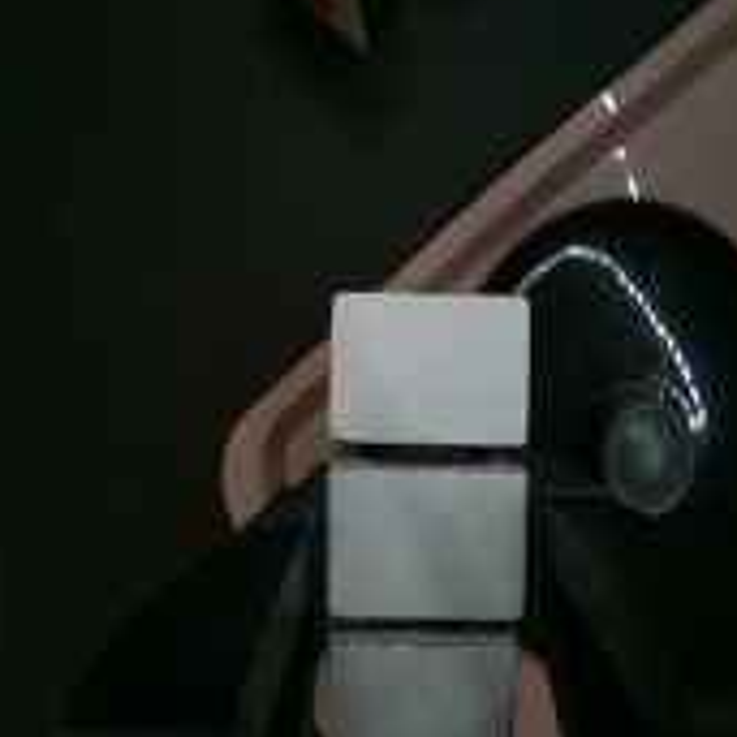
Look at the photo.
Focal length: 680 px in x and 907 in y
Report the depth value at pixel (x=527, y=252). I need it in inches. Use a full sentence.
Pixel (x=527, y=252) sits 8.8 inches from the camera.
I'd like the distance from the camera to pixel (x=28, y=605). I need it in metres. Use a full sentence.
Pixel (x=28, y=605) has a depth from the camera of 0.236 metres.
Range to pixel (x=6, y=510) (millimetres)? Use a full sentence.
The depth of pixel (x=6, y=510) is 238 millimetres.
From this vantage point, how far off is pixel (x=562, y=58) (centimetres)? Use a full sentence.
Relative to the camera, pixel (x=562, y=58) sits at a depth of 22.6 centimetres.
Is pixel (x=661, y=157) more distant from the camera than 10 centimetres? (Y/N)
Y
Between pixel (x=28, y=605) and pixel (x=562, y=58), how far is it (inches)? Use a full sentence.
Between pixel (x=562, y=58) and pixel (x=28, y=605), the distance is 9.1 inches.
